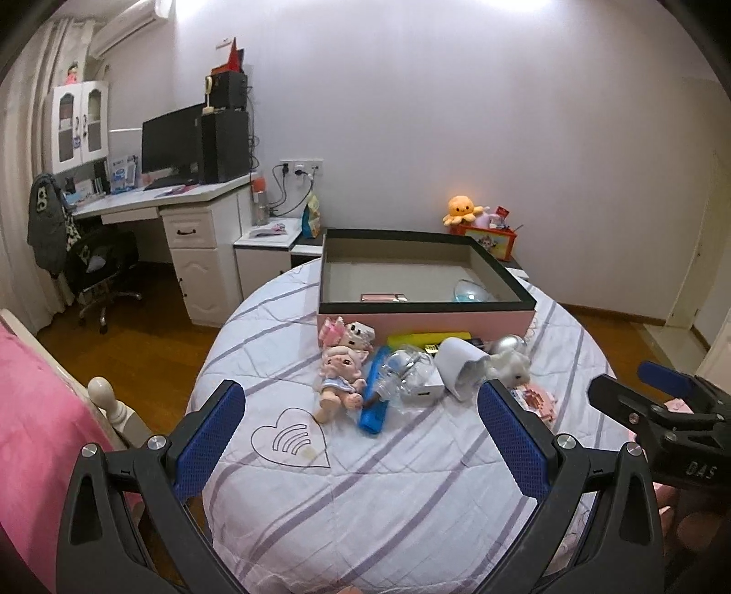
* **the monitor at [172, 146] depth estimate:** 46.9 in
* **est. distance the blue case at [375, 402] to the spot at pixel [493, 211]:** 60.0 in
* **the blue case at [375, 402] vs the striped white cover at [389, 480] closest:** the striped white cover
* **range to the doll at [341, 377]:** 9.7 in
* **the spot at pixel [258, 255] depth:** 50.6 in
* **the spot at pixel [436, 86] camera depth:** 42.9 in
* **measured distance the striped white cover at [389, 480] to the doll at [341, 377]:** 4.0 in
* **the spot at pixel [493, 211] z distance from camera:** 55.9 in
